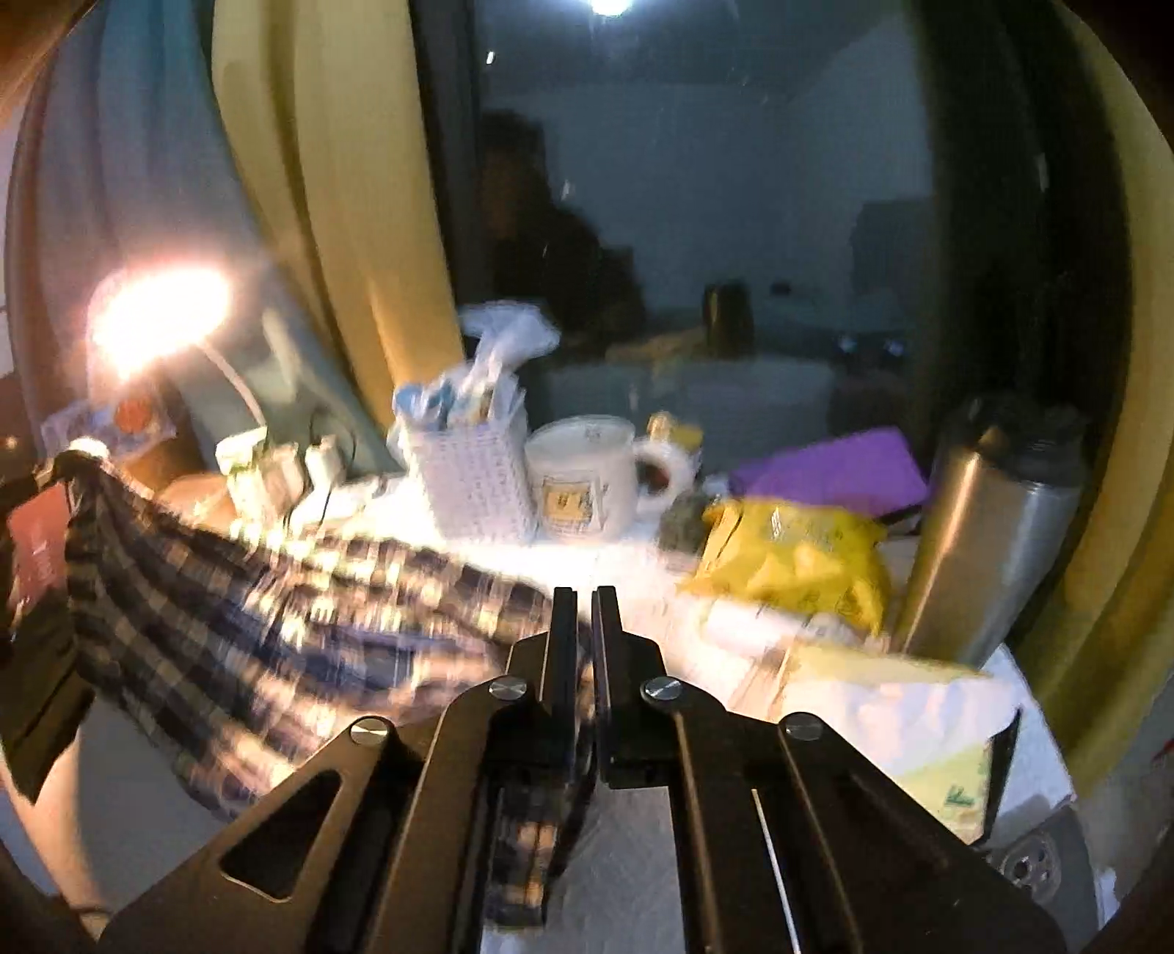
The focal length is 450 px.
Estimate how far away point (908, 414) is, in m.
0.524
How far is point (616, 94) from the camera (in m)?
0.361
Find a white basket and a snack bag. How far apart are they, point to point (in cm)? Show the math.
White basket: at (470, 472), depth ≈ 36.4 cm
Snack bag: at (784, 555), depth ≈ 24.9 cm
Offset in the image plane ≈ 21.9 cm
Depth offset = 36.4 - 24.9 = 11.5 cm
Total distance = √(offset in the image plane² + depth offset²) = √(21.9² + 11.5²) = 24.7 cm
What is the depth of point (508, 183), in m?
0.398
